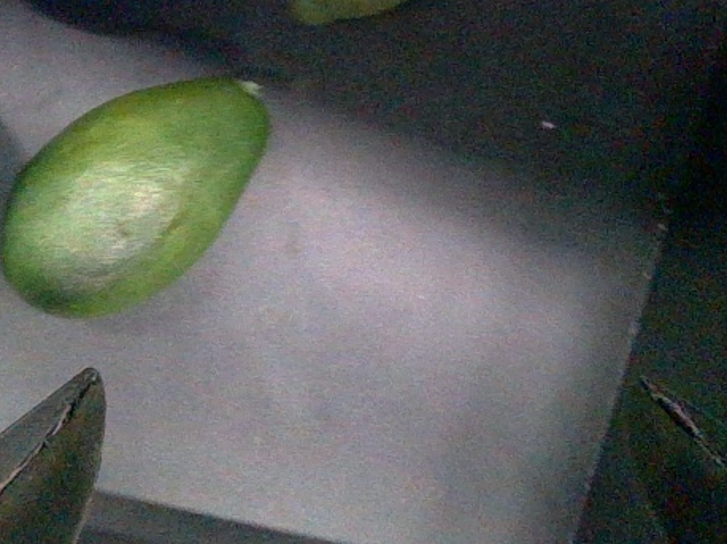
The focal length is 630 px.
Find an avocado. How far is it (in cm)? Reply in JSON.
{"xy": [129, 200], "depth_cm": 16.5}
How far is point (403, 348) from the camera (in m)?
0.227
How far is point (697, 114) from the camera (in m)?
0.239
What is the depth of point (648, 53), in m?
0.237
